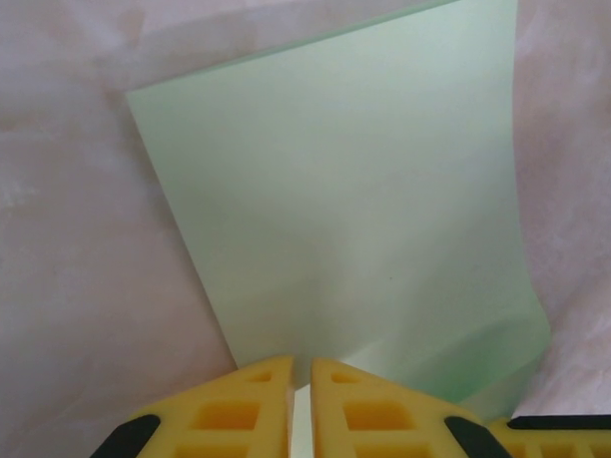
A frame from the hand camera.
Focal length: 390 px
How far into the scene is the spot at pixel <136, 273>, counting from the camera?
Approximately 7.4cm.
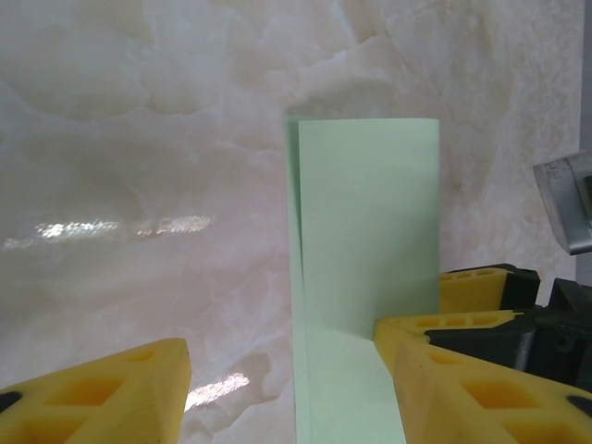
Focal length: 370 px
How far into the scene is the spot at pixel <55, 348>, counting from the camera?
Approximately 11.1cm.
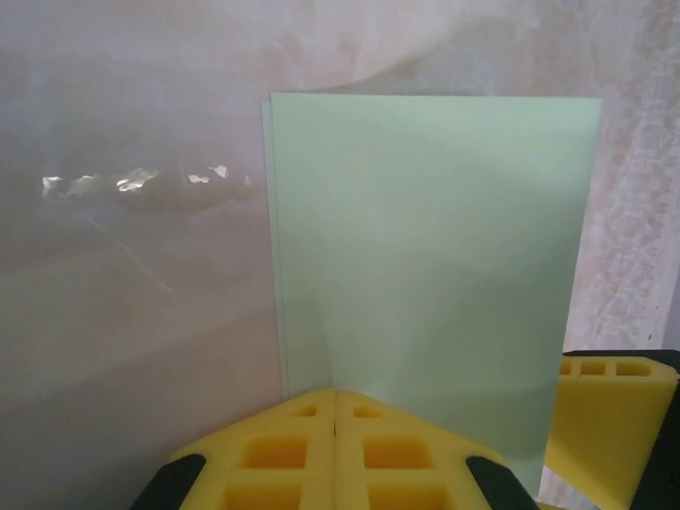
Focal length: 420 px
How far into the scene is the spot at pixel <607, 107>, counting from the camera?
Approximately 19.1cm.
